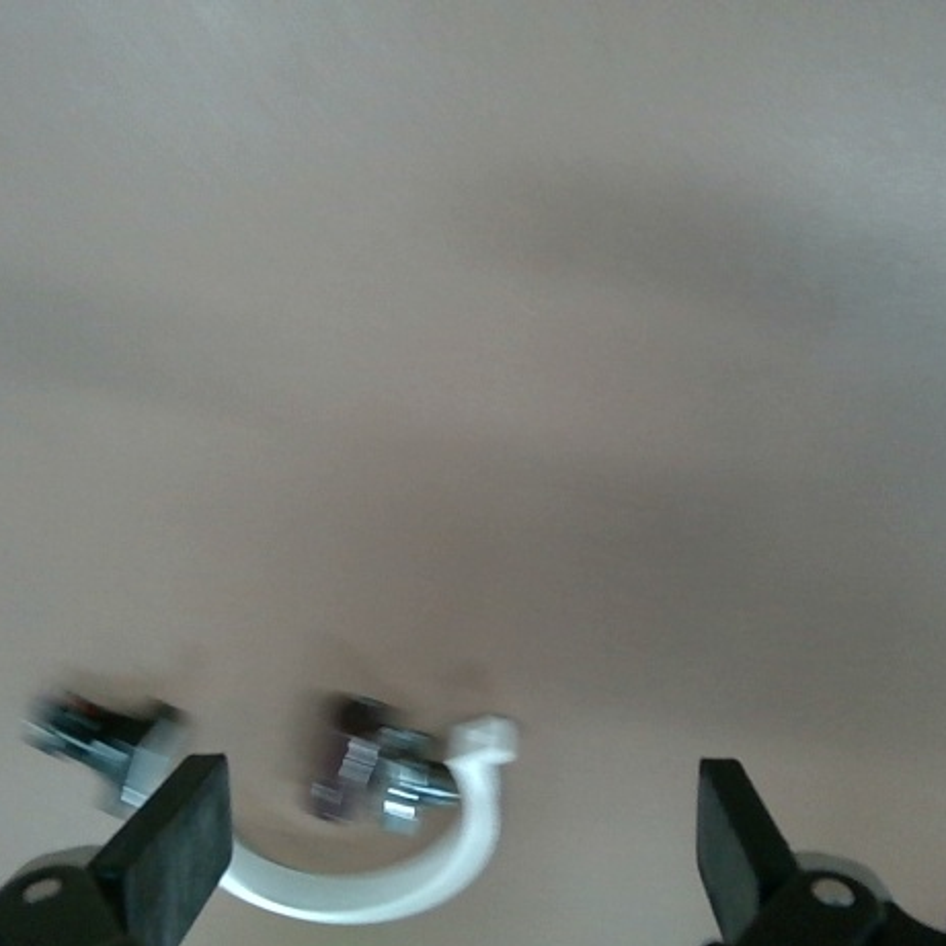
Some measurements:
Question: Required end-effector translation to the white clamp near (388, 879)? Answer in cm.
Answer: Left by 6 centimetres, down by 18 centimetres and forward by 28 centimetres.

